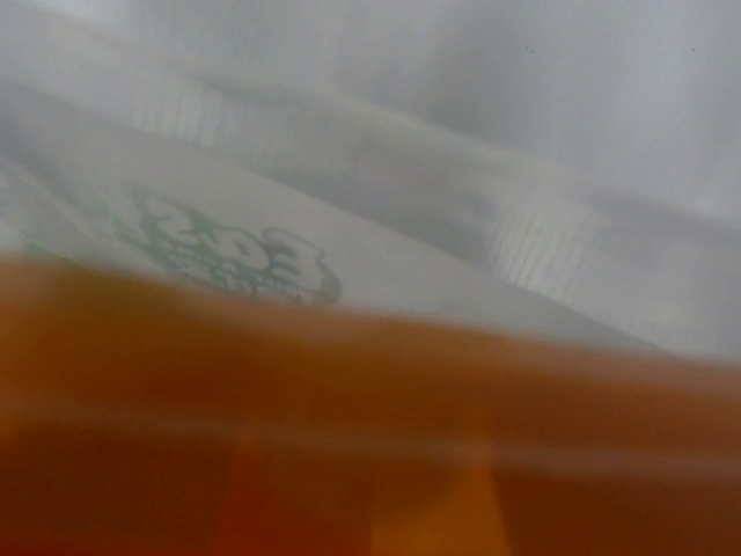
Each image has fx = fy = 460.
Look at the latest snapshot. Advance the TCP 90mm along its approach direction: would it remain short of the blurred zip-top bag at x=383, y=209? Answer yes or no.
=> no
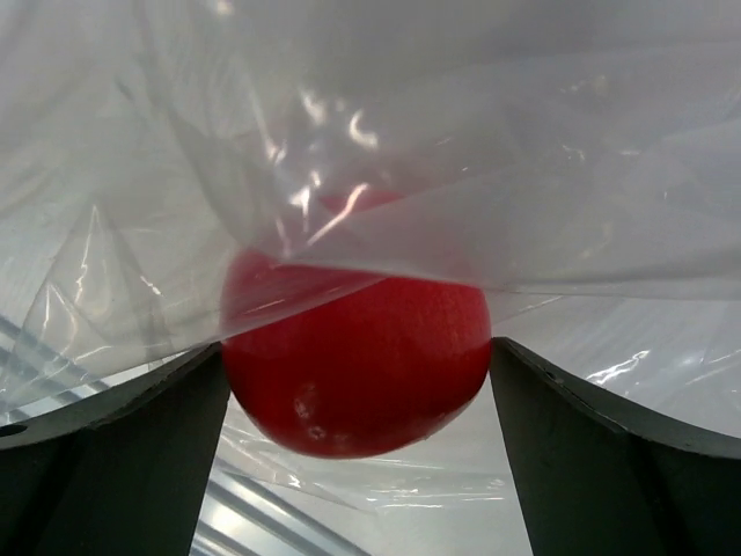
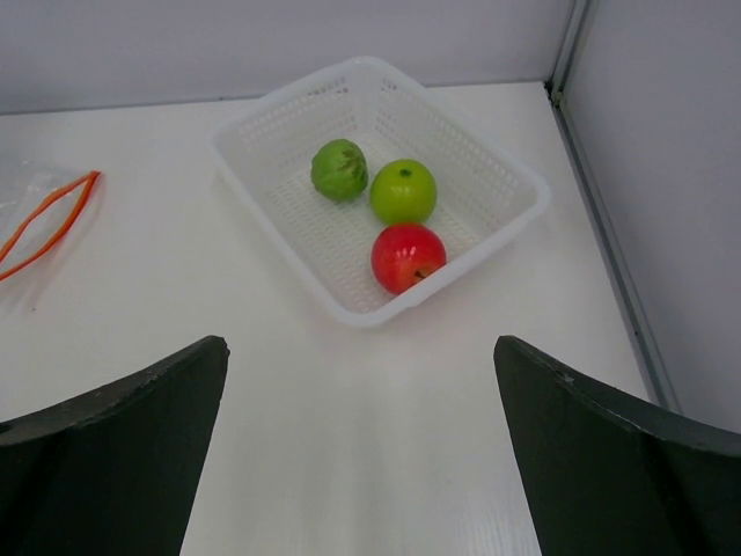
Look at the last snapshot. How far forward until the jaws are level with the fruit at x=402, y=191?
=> 330mm
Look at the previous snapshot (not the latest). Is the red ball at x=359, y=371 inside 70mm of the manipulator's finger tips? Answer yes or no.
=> yes
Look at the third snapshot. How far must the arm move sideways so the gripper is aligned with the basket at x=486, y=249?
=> right: 114mm
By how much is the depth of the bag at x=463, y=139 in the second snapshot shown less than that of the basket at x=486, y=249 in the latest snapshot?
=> 272mm
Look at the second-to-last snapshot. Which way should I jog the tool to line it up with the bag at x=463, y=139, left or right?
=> right
